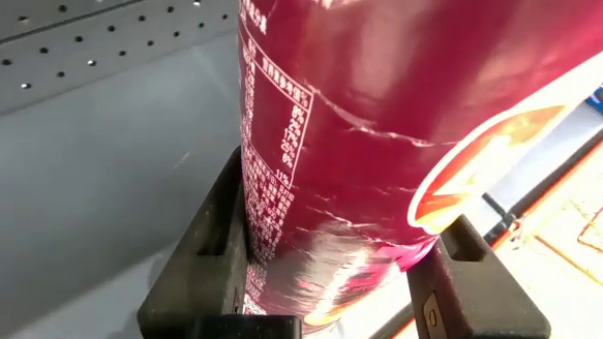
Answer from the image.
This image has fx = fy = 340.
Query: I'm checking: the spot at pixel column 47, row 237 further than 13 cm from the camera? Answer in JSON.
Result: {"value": true}
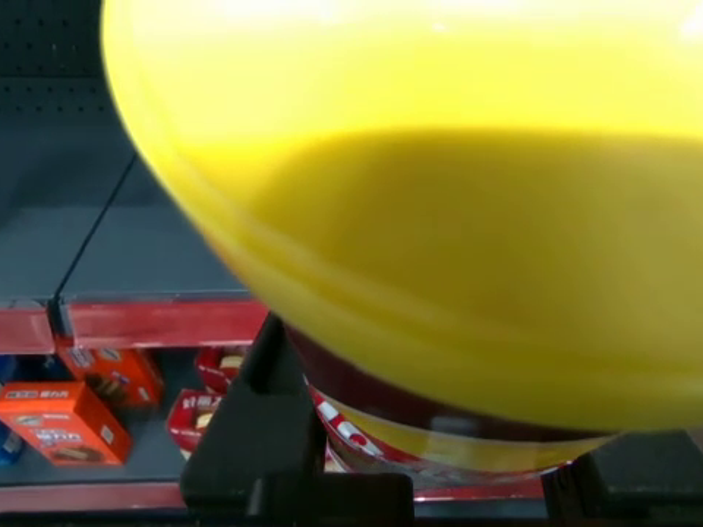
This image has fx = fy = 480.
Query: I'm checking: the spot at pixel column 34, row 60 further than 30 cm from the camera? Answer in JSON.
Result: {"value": true}
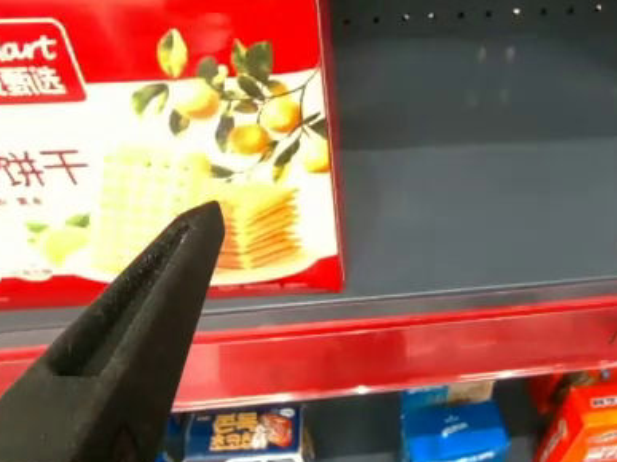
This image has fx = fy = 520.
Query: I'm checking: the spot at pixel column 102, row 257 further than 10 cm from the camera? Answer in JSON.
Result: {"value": true}
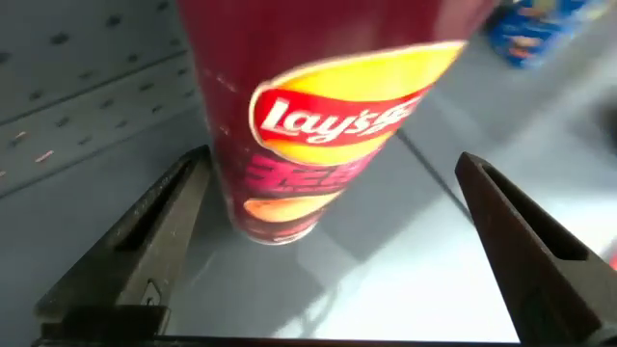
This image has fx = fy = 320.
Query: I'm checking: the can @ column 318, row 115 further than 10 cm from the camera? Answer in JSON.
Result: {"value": false}
